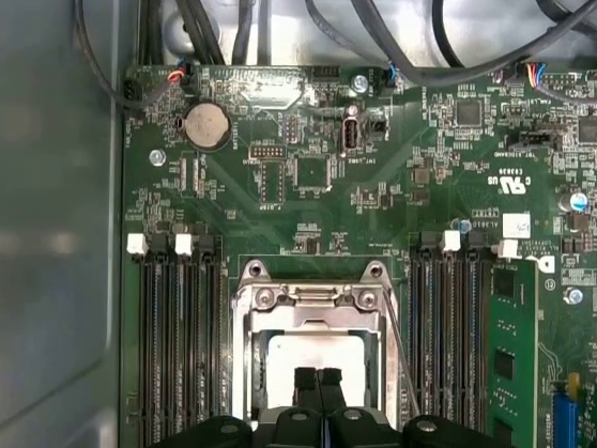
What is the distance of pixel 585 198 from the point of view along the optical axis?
0.191 m

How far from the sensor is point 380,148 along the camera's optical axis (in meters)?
0.199

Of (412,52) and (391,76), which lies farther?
(412,52)

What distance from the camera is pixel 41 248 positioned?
0.138 meters

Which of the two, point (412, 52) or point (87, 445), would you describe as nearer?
point (87, 445)

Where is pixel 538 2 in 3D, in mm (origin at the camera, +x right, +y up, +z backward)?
(109, 100, -191)

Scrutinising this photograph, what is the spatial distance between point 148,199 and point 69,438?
10.2 centimetres

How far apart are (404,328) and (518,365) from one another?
0.048m

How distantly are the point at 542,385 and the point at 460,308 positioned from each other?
0.055 meters

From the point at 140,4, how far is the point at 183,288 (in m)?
0.144

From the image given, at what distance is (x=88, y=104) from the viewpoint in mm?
168

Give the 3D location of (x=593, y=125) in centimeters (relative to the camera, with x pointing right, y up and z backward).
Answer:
(13.9, 4.7, -20.0)

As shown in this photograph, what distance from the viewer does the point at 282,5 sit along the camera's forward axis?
214mm

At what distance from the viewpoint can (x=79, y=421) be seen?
0.540 ft

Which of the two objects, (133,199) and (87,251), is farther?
(133,199)

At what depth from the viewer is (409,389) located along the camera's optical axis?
0.639 feet

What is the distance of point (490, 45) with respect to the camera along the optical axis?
214 millimetres

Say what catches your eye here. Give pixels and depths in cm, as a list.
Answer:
- green motherboard (309, 175): 19.8 cm
- cpu cover (314, 299): 19.1 cm
- thin metal lever (402, 356): 19.5 cm
